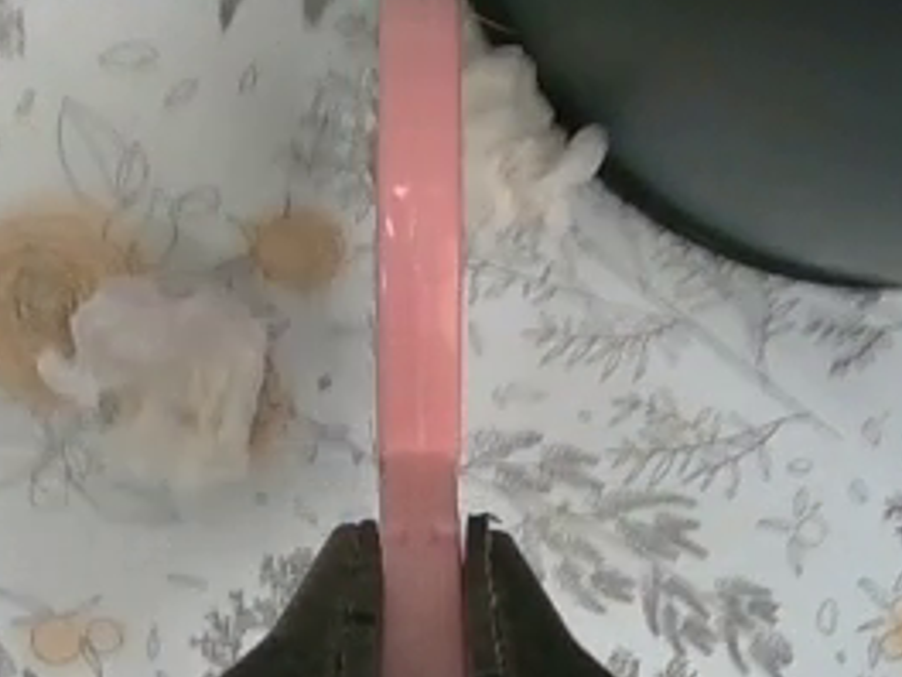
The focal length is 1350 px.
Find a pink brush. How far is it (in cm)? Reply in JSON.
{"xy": [425, 268], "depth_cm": 14.7}
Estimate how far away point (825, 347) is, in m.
0.34
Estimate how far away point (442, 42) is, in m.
0.16
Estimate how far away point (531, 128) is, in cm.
29.1
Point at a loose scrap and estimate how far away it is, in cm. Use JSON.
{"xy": [165, 364], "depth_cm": 30.5}
